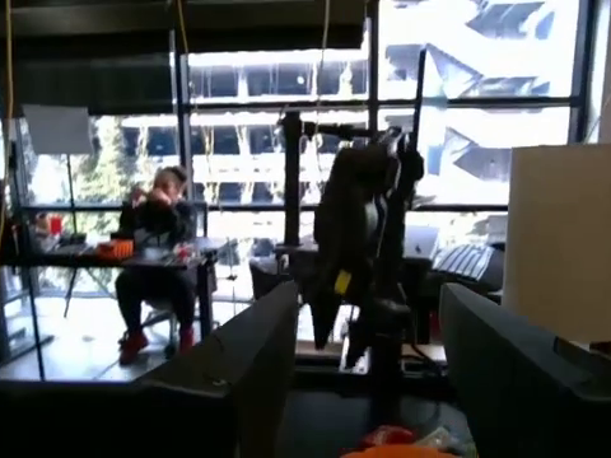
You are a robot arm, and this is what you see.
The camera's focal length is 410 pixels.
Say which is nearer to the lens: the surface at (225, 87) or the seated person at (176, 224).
seated person at (176, 224)
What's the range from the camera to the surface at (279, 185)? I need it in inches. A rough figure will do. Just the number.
131
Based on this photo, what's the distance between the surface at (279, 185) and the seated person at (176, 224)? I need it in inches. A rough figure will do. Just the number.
43
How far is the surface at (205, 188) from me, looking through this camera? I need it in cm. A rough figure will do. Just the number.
341
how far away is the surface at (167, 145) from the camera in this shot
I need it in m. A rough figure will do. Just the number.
3.35
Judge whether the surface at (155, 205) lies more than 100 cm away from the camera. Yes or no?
yes
